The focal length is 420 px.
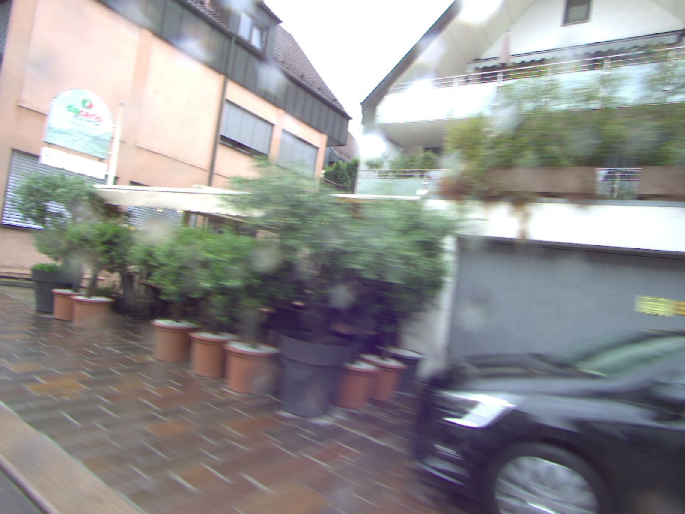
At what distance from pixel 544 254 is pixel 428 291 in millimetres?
1789

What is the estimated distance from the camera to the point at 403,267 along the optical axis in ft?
12.0

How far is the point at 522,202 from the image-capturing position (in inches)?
219

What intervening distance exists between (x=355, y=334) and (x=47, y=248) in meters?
5.22

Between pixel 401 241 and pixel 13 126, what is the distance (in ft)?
34.4

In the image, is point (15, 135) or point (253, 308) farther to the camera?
point (15, 135)

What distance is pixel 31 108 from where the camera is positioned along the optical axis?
10.5 meters

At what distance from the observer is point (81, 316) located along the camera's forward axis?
6.76m

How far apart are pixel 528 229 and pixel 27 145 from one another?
11338 millimetres

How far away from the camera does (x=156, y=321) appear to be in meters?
8.47

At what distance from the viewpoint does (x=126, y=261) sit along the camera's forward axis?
22.1ft

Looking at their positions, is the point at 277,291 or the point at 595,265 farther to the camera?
the point at 595,265

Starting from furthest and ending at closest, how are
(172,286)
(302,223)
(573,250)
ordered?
(573,250), (172,286), (302,223)

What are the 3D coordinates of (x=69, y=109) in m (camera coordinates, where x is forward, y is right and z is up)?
(8.03, -4.99, 2.59)

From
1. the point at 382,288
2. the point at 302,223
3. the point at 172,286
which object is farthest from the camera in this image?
the point at 172,286

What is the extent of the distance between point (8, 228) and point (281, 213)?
990 centimetres

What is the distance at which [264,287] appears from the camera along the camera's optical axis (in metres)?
4.50

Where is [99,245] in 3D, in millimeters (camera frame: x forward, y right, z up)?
(6545, -3663, 161)

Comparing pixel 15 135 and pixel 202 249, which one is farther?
pixel 15 135

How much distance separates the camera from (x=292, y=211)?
371cm

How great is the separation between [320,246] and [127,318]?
614cm

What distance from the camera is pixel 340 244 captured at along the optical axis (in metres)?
3.68

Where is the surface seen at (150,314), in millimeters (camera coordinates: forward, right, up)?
(8147, -3629, -1057)
